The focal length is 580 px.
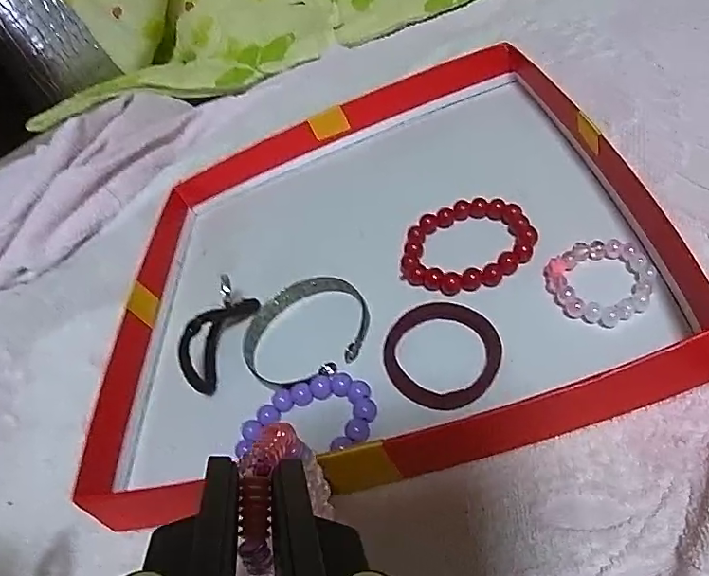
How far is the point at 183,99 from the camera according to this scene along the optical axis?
677 millimetres

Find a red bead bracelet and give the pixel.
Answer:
(469, 241)

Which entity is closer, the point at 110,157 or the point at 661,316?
the point at 661,316

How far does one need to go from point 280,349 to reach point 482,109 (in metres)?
0.207

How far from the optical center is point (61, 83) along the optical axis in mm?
957

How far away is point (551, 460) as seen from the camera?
18.8 centimetres

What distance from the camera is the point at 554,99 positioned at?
0.304 m

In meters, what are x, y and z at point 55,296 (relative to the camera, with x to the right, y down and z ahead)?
(-0.261, 0.005, 0.463)

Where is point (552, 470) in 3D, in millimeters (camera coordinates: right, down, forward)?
(70, 61, 185)

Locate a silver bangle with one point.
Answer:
(304, 335)

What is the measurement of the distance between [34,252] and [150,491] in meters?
0.463

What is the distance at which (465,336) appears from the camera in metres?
0.236

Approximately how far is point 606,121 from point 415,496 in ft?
0.787

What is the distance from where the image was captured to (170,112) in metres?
0.647

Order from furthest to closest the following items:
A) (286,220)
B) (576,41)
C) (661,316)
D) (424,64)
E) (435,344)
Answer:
(424,64) > (576,41) > (286,220) > (435,344) > (661,316)

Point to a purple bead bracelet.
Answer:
[322, 402]

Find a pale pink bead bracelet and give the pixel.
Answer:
(265,458)

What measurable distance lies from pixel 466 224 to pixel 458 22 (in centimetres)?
33.3

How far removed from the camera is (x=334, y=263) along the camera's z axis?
307 millimetres

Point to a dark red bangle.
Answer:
(442,358)

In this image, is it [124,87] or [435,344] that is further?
[124,87]

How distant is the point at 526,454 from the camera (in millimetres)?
194
